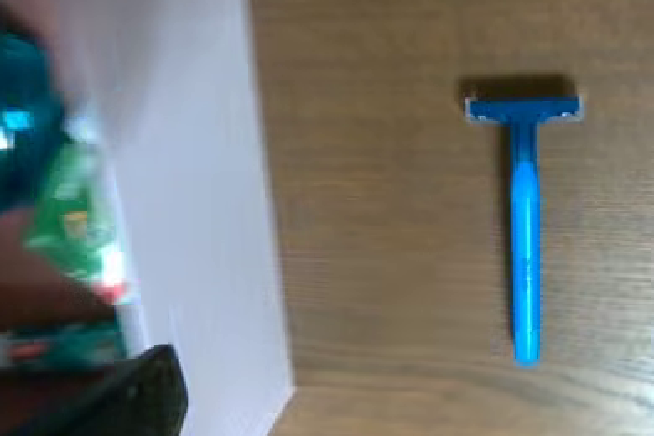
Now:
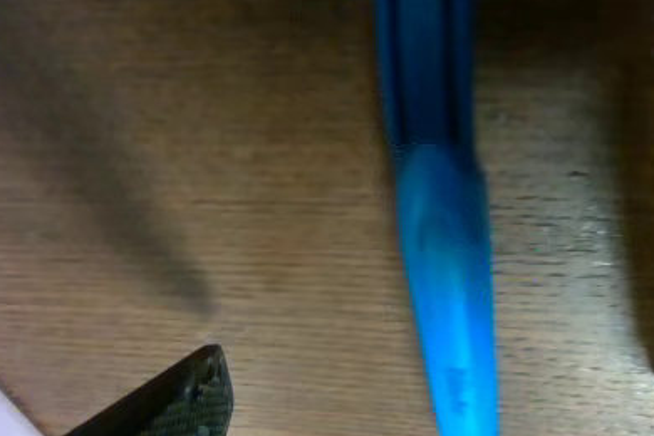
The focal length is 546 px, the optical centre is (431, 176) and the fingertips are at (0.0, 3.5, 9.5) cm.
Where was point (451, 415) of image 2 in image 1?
[521, 288]
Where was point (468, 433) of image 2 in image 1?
[528, 303]
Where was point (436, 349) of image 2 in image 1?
[518, 247]
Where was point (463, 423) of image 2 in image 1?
[525, 294]
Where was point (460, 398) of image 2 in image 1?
[526, 278]
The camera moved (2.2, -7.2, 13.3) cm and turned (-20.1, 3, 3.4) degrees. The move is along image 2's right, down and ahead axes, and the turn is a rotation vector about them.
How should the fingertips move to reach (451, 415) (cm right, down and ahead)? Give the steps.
In image 1: (521, 288)
Lens distortion: small
Corrected for the turn = (521, 288) rotated by (20.1, -3, -3.4) degrees = (492, 90)
Parallax in y = 90 − 415 = -325 px
Pixels from centre = 90 − 176 = -86 px
Depth = (focal length × move down − pixels from centre × move ahead) ÷ parallax = (546 × (-7.2) − (-86) × 13.3) ÷ (-325) = (-3931.2 − (-1143.8)) ÷ (-325) = -2787.4 ÷ (-325) = 8.6 cm
Right of the camera = (x − centre x) × depth ÷ focal length = (451 − 431) × 8.6 ÷ 546 = 0.3 cm
Down from the camera = (y − centre y) × depth ÷ focal length = (415 − 176) × 8.6 ÷ 546 = 3.8 cm
From the fingertips = (right, down, depth) − fingertips = (0.3, 3.8, 8.6) − (0.0, 3.5, 9.5) = (0.3, 0.3, -0.9) cm
Between the fingers? yes
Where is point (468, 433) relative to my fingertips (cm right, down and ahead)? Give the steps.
In image 1: (528, 303)
Lens distortion: small
Corrected for the turn = (528, 303) rotated by (20.1, -3, -3.4) degrees = (499, 104)
Parallax in y = 104 − 433 = -329 px
Pixels from centre = 104 − 176 = -72 px
Depth = (focal length × move down − pixels from centre × move ahead) ÷ parallax = (546 × (-7.2) − (-72) × 13.3) ÷ (-329) = (-3931.2 − (-957.6)) ÷ (-329) = -2973.6 ÷ (-329) = 9.0 cm
Right of the camera = (x − centre x) × depth ÷ focal length = (468 − 431) × 9.0 ÷ 546 = 0.6 cm
Down from the camera = (y − centre y) × depth ÷ focal length = (433 − 176) × 9.0 ÷ 546 = 4.2 cm
From the fingertips = (right, down, depth) − fingertips = (0.6, 4.2, 9.0) − (0.0, 3.5, 9.5) = (0.6, 0.7, -0.5) cm
Between the fingers? yes
